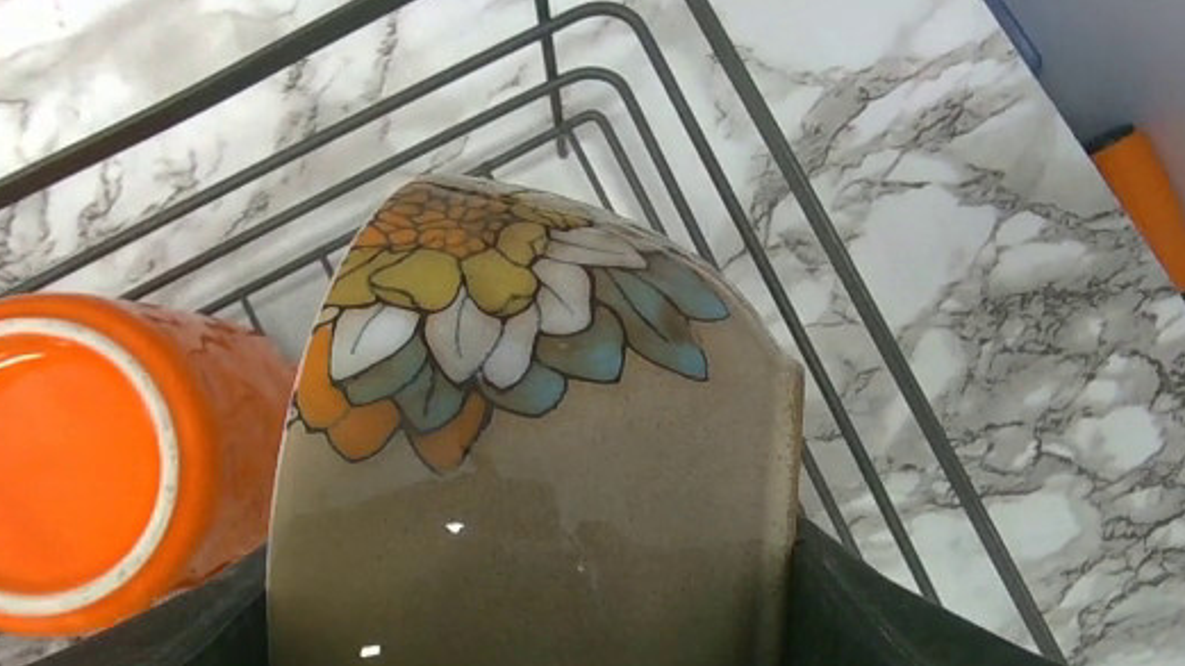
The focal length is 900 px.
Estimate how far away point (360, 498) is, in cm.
10.6
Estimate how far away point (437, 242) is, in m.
0.121
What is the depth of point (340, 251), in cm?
31.5
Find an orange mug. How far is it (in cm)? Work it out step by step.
Position in the image: (78, 444)
Edge pixels: (45, 633), (102, 302)
Size in pixels = √((102 - 45)² + (633 - 302)²) = 336 px
Physical size ≈ 7.8 cm
Distance = focal length × physical size / size in pixels = 900 × 7.8 / 336 = 20.9 cm
